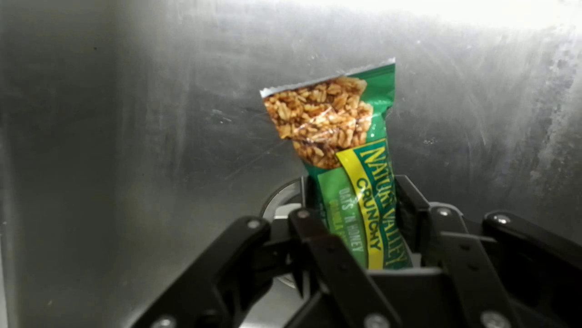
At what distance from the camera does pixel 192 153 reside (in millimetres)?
289

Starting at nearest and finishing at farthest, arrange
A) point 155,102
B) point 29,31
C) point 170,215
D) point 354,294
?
point 354,294 → point 29,31 → point 155,102 → point 170,215

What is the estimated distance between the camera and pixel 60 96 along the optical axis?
0.650ft

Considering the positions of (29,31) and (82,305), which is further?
(82,305)

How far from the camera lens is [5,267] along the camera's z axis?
182 millimetres

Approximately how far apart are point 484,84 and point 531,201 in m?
0.11

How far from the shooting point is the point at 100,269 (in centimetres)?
27.3

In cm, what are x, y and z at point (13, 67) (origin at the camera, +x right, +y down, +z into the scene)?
(-14.0, -4.6, 16.5)

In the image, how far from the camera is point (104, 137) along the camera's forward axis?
0.25 m

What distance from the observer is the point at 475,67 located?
0.837 feet

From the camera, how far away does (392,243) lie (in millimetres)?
155

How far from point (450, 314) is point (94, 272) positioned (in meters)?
0.28

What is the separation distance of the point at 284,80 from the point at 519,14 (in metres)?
0.18

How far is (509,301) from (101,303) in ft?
1.02

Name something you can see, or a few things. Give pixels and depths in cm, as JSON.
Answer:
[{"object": "packet", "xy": [350, 175], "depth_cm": 15.0}]

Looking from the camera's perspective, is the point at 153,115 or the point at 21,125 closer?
the point at 21,125

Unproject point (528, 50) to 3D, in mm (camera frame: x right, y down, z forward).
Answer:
(176, -82, 249)

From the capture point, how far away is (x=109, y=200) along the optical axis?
27.0cm
